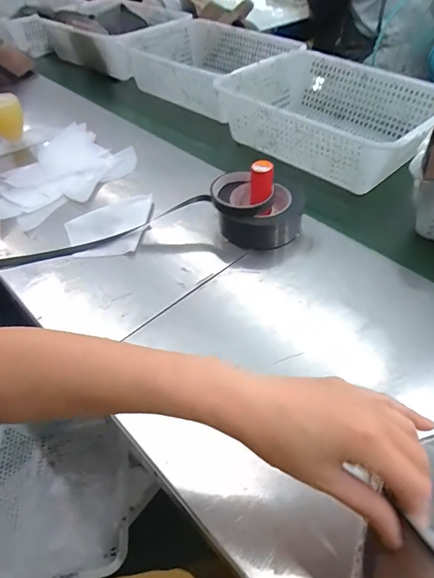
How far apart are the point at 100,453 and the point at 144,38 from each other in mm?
1084

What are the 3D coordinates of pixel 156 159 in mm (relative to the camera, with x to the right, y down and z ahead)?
(-113, -243, 773)

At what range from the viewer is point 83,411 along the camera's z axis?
0.29m

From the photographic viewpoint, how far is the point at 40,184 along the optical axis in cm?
71.8

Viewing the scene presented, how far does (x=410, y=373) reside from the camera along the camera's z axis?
17.42 inches

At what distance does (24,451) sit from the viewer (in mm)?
1023

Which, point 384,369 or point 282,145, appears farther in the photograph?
point 282,145

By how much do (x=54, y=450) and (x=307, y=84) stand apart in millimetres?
1099

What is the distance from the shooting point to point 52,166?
75.7cm

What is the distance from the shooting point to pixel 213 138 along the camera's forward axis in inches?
38.41

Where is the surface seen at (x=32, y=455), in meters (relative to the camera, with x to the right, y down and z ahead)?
(-0.465, 0.418, 1.035)

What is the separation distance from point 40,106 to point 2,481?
0.89 m

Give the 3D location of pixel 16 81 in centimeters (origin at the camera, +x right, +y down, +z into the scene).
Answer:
(-53.3, -55.2, 109.7)

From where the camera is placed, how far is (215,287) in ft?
1.78

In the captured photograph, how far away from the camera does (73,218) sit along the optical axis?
65.1 centimetres

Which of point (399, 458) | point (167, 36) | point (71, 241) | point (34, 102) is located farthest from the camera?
point (167, 36)

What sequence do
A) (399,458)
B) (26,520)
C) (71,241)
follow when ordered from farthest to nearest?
(26,520)
(71,241)
(399,458)

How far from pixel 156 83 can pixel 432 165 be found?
0.78 metres

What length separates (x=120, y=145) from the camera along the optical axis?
808 millimetres

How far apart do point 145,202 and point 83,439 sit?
695 mm

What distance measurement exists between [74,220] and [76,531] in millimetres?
681

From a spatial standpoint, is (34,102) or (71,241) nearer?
(71,241)

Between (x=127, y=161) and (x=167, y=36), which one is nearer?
(x=127, y=161)
